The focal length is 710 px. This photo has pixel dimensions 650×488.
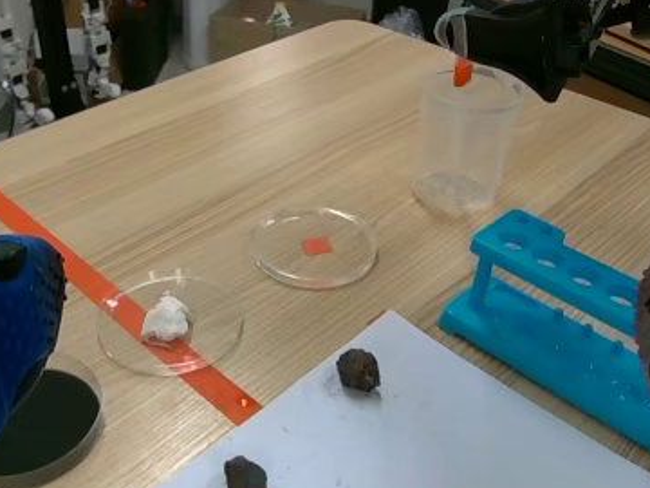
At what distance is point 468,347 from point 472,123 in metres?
0.167

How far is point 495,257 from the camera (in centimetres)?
41.9

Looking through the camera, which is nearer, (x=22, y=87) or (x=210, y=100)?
(x=210, y=100)

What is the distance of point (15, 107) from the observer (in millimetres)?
1867

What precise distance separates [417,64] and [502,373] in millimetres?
467

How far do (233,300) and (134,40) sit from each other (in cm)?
195.6

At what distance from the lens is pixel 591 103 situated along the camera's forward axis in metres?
0.755

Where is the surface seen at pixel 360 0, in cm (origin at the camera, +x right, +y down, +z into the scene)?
(12.5, -89.1, 264.5)

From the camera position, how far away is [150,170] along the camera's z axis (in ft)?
1.972

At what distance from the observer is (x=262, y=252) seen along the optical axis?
0.520 metres

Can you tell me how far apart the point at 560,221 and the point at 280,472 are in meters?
0.327

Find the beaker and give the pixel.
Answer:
(463, 152)

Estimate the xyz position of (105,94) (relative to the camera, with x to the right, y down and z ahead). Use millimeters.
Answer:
(-643, -437, 2048)

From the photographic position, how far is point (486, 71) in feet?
1.866

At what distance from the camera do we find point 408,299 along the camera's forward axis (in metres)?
0.491

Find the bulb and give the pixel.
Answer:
[463, 73]

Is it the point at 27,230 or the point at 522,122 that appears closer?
the point at 27,230

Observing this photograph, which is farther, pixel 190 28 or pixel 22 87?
pixel 190 28

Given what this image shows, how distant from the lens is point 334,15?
2.432 m
